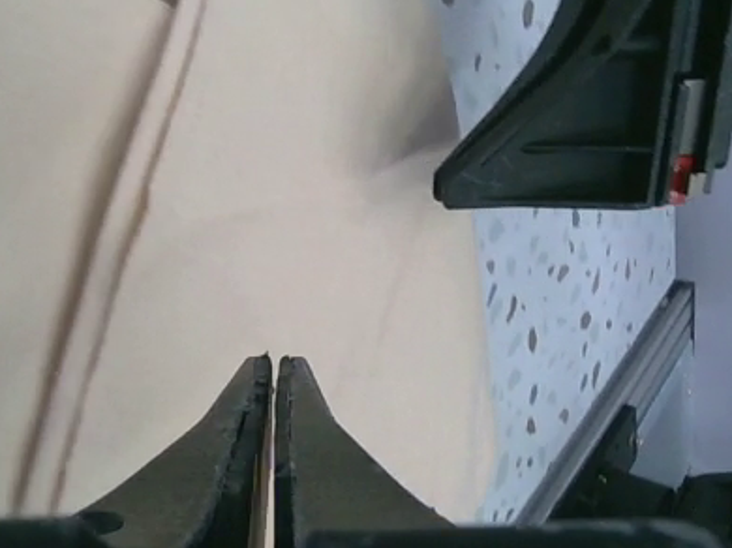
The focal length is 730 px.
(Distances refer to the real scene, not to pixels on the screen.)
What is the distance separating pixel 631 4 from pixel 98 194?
201 mm

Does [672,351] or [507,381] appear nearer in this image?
[507,381]

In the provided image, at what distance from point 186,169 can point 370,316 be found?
13.1cm

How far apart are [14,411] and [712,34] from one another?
0.28m

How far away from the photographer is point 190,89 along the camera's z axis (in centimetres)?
26.1

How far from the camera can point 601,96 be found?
10.98 inches

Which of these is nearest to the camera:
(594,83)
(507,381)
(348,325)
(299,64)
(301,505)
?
(301,505)

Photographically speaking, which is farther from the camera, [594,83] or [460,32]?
[460,32]

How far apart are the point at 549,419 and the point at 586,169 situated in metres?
0.34

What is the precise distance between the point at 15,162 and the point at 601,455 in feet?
1.97

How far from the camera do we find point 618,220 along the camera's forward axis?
0.65 m

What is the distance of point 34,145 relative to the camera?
0.721 feet

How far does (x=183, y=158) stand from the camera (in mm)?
263

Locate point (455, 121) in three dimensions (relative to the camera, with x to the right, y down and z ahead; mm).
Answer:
(49, -85, 406)

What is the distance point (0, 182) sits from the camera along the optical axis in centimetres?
21.3

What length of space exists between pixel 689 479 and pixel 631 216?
0.23 meters

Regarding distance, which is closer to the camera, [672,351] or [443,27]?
[443,27]

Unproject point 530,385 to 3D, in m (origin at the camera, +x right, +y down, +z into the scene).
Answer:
(0.121, 0.082, 0.553)

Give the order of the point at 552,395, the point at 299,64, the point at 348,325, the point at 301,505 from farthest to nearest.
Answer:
the point at 552,395 > the point at 348,325 > the point at 299,64 > the point at 301,505

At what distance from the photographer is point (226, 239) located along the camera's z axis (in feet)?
0.94

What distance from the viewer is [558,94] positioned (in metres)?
0.28

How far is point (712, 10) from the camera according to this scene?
271mm

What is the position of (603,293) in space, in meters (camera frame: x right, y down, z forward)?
(0.204, 0.016, 0.646)
